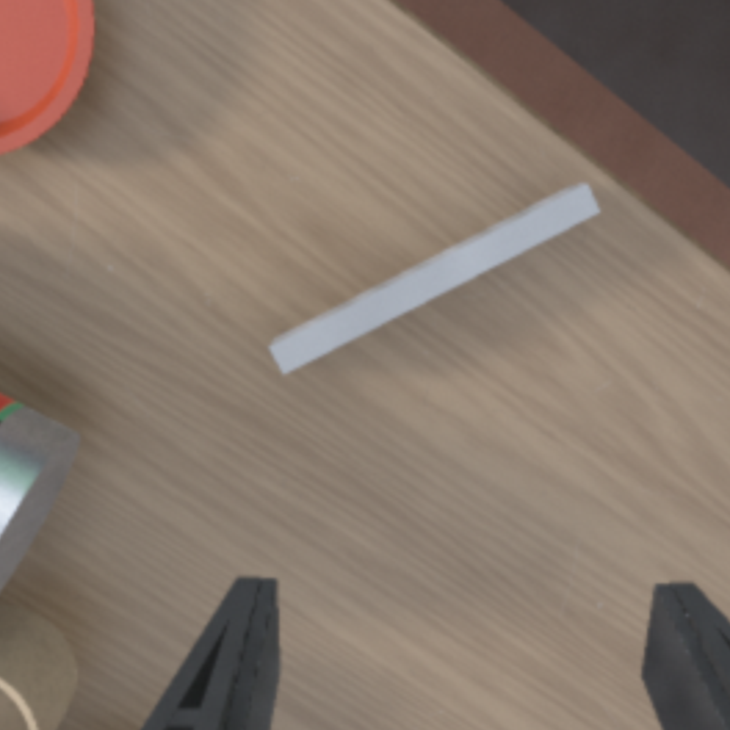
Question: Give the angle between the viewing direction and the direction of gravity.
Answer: approx. 10 degrees

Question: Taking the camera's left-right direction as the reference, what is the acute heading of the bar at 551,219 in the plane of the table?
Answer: approx. 27 degrees

